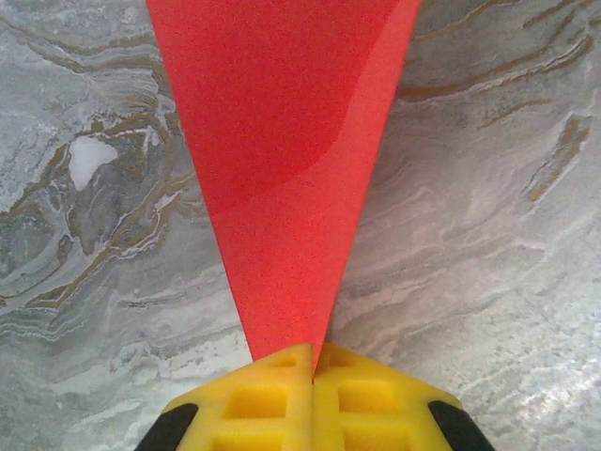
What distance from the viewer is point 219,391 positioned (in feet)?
0.224

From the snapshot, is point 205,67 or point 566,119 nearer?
point 566,119

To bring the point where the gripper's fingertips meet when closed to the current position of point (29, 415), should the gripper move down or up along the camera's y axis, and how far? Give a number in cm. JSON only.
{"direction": "down", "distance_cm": 3.6}

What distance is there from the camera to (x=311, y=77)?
11.3 cm

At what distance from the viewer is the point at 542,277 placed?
0.093 m

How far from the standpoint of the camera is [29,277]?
0.456 feet

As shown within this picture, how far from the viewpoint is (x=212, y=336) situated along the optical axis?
0.117 metres

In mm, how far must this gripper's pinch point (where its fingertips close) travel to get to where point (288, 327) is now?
19

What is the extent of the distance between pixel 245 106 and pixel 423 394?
0.095 m

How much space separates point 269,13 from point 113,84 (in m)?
0.063

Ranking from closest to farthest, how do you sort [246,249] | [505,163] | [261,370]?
1. [261,370]
2. [505,163]
3. [246,249]

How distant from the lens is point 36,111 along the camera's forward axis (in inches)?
5.58

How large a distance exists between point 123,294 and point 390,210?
3.70 inches

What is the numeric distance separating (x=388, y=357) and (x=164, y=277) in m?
0.075

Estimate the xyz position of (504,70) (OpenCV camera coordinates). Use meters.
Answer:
(0.053, -0.041, 0.097)

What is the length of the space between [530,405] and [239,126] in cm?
11.3

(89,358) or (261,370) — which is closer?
(261,370)

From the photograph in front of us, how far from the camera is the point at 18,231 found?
14.1cm

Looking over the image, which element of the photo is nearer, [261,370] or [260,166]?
[261,370]

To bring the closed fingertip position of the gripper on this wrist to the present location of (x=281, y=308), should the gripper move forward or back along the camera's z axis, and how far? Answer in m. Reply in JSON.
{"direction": "forward", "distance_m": 0.018}

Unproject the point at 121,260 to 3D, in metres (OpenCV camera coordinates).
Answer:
(-0.064, 0.012, 0.128)

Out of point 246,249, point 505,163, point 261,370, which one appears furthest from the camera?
point 246,249

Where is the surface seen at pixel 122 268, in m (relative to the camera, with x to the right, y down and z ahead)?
(-0.063, 0.015, 0.127)

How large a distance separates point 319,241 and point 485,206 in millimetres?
46

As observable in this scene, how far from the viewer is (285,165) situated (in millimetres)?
117

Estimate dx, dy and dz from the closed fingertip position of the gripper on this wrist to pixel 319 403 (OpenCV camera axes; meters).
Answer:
(0.001, -0.004, -0.029)

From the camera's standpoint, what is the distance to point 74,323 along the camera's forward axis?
0.132 meters
